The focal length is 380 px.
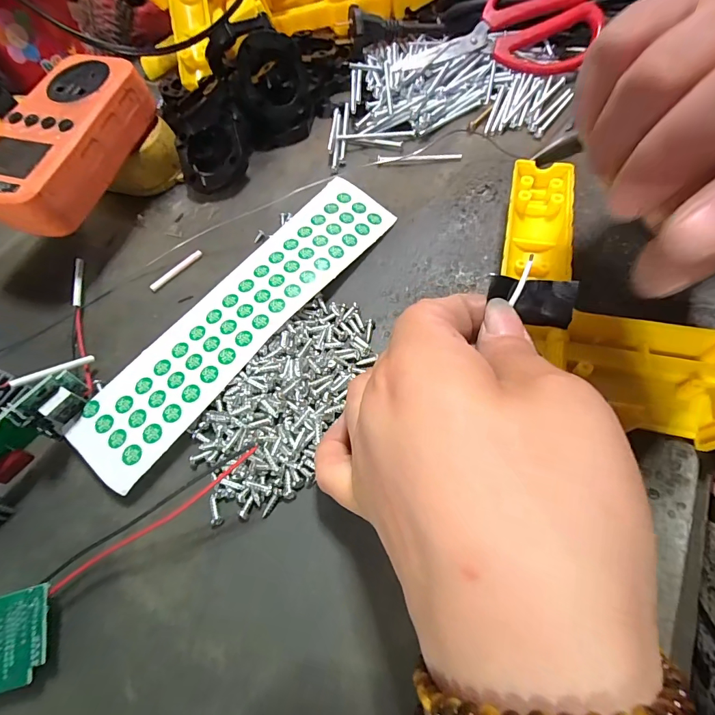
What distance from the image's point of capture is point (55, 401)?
0.184 metres

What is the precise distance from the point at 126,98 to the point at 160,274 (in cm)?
11.6

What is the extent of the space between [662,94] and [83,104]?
0.297 metres

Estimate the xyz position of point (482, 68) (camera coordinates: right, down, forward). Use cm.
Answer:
(10.3, -23.7, 31.2)

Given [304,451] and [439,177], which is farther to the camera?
[439,177]

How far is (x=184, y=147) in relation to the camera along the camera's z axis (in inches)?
11.30

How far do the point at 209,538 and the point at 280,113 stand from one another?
0.302 m

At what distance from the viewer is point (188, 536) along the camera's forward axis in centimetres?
17.6

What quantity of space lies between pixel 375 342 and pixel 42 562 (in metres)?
0.193

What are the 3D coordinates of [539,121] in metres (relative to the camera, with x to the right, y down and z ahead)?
(0.137, -0.177, 0.285)

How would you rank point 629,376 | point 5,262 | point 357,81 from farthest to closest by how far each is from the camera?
1. point 357,81
2. point 5,262
3. point 629,376

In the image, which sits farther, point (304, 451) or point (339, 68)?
point (339, 68)

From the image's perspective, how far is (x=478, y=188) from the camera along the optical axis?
250 mm

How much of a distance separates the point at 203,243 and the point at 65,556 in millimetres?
194

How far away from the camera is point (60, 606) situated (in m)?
0.168

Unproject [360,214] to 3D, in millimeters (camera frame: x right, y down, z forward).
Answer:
(2, -93, 248)

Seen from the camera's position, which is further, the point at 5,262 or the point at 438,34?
the point at 438,34

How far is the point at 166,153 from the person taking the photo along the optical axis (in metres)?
0.282

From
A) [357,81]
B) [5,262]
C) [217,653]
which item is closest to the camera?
[217,653]

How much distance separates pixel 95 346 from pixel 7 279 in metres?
0.108

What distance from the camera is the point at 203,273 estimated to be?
25.5 centimetres

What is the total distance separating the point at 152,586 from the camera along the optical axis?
0.170m

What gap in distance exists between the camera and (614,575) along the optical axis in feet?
0.230
